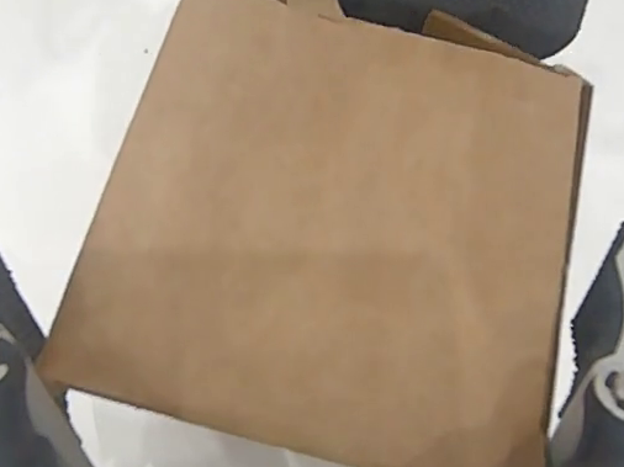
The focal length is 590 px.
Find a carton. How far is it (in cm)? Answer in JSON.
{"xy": [348, 154], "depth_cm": 10.1}
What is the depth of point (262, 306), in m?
0.093
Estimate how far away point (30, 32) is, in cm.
20.3
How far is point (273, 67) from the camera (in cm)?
10.7
